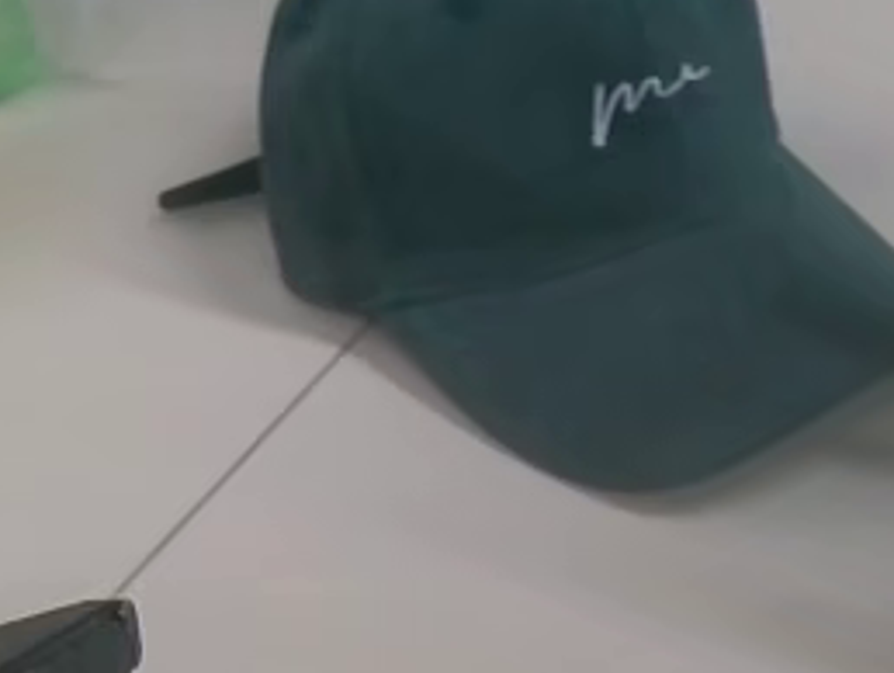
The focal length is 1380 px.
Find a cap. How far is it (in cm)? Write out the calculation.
Pixel: (528, 168)
Edges: (358, 310), (765, 59)
Span in pixels = √((765 − 358)² + (310 − 59)²) = 478 px
Physical span ≈ 14.6 cm
Distance from the camera = focal length × physical span / span in pixels = 1380 × 14.6 / 478 = 42.2 cm
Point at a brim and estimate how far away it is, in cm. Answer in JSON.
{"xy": [653, 369], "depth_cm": 37.2}
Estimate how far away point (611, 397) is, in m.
0.372
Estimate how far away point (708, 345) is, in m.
0.374
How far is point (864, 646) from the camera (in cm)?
32.6
